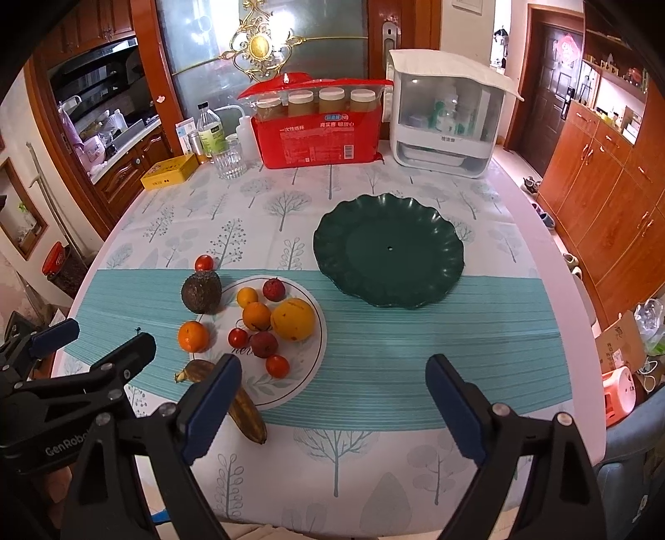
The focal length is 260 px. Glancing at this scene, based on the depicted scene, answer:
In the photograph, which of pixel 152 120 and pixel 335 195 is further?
pixel 152 120

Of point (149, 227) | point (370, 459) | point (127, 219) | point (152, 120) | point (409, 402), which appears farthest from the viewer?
point (152, 120)

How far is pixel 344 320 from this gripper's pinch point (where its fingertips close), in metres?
0.22

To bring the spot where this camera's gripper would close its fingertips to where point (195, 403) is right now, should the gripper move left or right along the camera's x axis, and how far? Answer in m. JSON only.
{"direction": "left", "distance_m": 0.051}

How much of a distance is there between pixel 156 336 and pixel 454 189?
66.8cm

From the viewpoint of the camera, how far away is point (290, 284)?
0.38 meters

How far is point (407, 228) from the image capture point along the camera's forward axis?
0.42m

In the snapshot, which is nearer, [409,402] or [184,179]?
[409,402]

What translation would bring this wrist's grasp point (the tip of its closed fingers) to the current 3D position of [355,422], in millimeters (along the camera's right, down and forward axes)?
(24, 124, 138)

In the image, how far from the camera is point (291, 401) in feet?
0.94

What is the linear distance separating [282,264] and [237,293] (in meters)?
0.09

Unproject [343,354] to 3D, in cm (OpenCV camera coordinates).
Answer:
(1.2, 8.8, 31.7)

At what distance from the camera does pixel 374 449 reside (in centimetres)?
24.6

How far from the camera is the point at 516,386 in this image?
266 millimetres

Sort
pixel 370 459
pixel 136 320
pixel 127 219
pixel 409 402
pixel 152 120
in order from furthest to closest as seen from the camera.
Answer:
1. pixel 152 120
2. pixel 127 219
3. pixel 136 320
4. pixel 409 402
5. pixel 370 459

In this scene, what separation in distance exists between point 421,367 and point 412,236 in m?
0.22

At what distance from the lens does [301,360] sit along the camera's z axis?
31.5 cm

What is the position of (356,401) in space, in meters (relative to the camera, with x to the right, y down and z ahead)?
(0.028, 0.139, 0.282)

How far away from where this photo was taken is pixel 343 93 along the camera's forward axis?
1.393ft

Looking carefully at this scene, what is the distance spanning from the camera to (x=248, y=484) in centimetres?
22.2

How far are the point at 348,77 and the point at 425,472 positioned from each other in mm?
869

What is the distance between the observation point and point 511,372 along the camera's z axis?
278mm

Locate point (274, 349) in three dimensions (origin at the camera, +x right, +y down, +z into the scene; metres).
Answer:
(-0.074, 0.081, 0.309)

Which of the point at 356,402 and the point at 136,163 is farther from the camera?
the point at 136,163

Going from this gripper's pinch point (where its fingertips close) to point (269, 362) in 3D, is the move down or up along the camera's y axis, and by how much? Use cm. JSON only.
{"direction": "down", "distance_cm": 5.7}

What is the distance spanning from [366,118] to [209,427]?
0.58 meters

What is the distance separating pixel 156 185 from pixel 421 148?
763 millimetres
